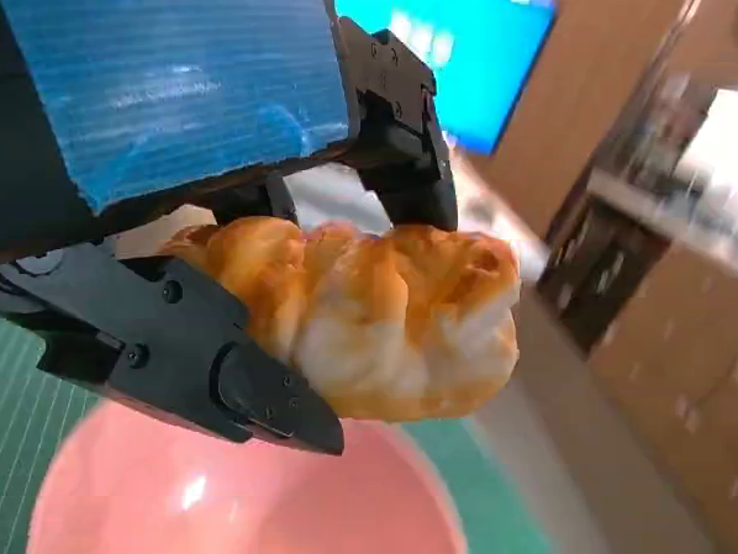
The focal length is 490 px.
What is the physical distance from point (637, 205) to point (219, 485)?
3042 millimetres

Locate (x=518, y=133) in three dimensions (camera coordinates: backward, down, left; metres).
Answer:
(-3.522, -1.036, -1.083)

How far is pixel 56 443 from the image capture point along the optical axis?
30.6cm

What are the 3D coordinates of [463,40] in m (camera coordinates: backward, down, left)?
(-1.130, -0.552, -0.219)

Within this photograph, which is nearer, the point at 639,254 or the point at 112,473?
the point at 112,473

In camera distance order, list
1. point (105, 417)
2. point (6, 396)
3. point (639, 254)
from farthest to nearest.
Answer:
1. point (639, 254)
2. point (6, 396)
3. point (105, 417)

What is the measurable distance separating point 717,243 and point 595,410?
0.997m

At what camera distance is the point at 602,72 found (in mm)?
3025

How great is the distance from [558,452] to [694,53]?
2.320 metres

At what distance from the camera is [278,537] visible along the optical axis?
0.973 ft

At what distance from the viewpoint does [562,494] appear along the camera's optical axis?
1.654 meters

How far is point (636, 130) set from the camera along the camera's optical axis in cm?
289.1

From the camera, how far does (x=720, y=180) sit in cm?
244.0

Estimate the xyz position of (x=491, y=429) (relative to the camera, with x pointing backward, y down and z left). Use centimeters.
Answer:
(-181.6, 57.5, -46.0)

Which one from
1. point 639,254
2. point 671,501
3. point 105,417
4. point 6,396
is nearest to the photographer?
point 105,417

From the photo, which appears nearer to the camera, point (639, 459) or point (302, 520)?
point (302, 520)

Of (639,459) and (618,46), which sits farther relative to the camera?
(618,46)

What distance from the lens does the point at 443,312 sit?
0.129 m

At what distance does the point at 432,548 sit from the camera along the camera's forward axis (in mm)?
257

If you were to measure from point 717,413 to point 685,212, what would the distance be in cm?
107.5

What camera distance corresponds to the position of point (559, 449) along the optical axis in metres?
1.892

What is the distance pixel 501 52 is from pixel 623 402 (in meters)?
1.962

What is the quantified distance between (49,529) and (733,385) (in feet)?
7.977
